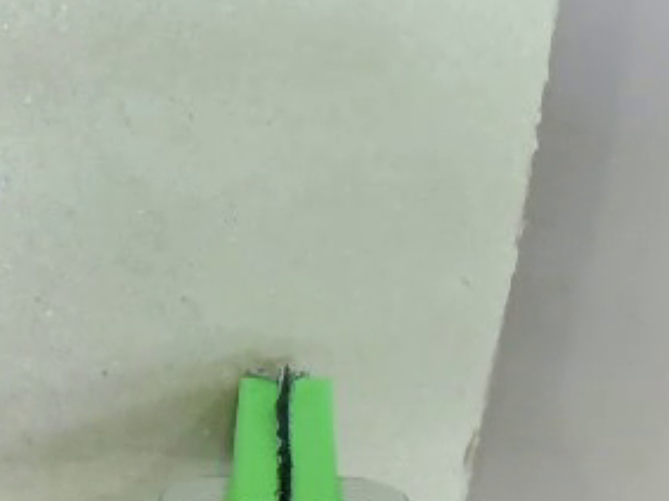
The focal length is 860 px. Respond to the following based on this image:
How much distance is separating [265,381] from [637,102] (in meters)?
0.14

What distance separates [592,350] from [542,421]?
2.6 centimetres

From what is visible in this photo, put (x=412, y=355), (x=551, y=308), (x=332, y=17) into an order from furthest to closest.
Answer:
(x=551, y=308) → (x=412, y=355) → (x=332, y=17)

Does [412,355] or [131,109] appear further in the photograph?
[412,355]

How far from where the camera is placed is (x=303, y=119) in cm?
12.5

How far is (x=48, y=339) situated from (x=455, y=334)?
0.07 m

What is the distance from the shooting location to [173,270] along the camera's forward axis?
0.13 metres

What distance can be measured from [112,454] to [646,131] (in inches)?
6.33

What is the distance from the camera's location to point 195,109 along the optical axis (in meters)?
0.12

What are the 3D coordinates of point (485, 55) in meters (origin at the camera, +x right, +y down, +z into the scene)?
(0.023, -0.029, 0.126)

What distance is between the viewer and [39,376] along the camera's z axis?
5.30 inches

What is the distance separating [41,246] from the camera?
127 millimetres

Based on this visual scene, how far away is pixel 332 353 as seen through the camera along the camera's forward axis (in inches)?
5.53

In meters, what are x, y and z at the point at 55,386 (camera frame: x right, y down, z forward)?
(-0.045, 0.023, 0.135)

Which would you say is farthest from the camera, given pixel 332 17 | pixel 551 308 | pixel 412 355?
pixel 551 308

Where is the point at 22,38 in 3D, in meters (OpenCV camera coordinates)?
(-0.046, -0.031, 0.118)

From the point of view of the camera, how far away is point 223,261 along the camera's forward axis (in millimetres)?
131

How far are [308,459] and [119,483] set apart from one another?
1.69 inches

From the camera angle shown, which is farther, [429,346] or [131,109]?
[429,346]

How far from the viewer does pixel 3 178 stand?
12.4 centimetres

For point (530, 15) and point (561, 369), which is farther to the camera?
point (561, 369)

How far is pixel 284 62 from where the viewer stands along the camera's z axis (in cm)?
12.1

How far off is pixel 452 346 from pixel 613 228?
104 millimetres
